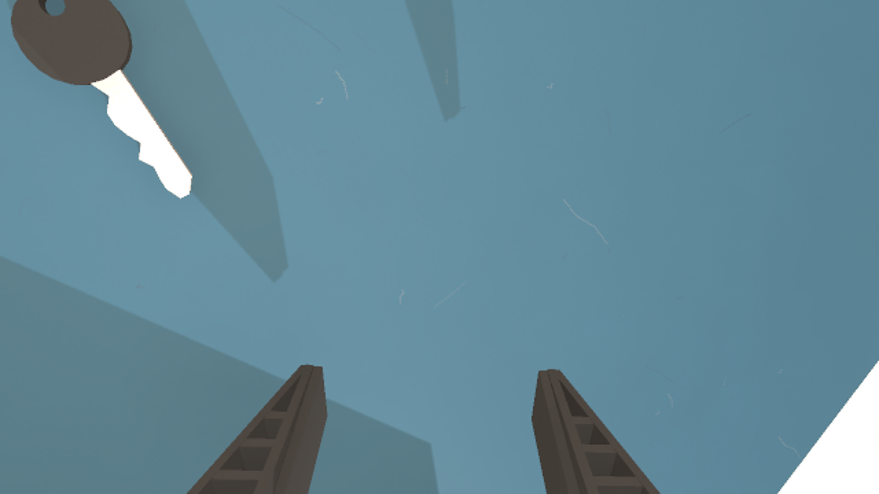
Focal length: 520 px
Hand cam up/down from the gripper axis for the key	up
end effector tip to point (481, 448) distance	0.05 metres
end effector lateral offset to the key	0.06 metres left
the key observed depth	0.10 metres
